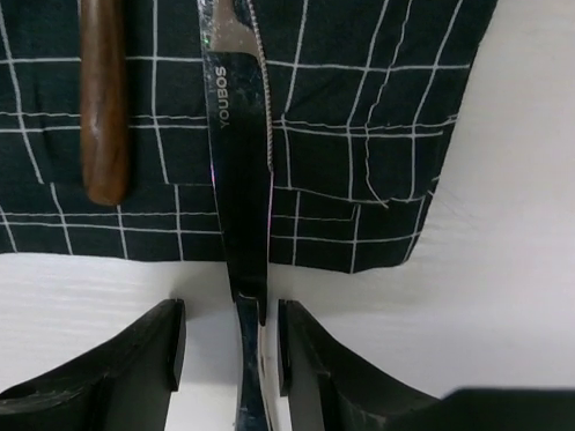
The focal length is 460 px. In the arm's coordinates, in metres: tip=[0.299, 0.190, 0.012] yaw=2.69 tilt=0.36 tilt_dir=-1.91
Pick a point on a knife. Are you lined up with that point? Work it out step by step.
Knife: pixel (235, 69)
Where the gripper would land: (229, 308)
Gap right in the image ≈ 0.004 m
Gap up in the image ≈ 0.075 m
Image right, in the arm's axes = (cos(yaw), sin(yaw)) = (cos(2.69), sin(2.69)) = (-0.900, 0.436)
Image up, in the arm's axes = (-sin(yaw), cos(yaw)) = (-0.436, -0.900)
Move = gap right × image right + gap up × image up = 0.004 × (-0.900, 0.436) + 0.075 × (-0.436, -0.900) = (-0.036, -0.066) m
Goal = tip + move = (0.299, 0.190) + (-0.036, -0.066) = (0.263, 0.124) m
Length of the move = √((-0.036)² + (-0.066)²) = 0.075 m
Lined up (within 0.02 m)? 0.075 ≥ 0.02, so no
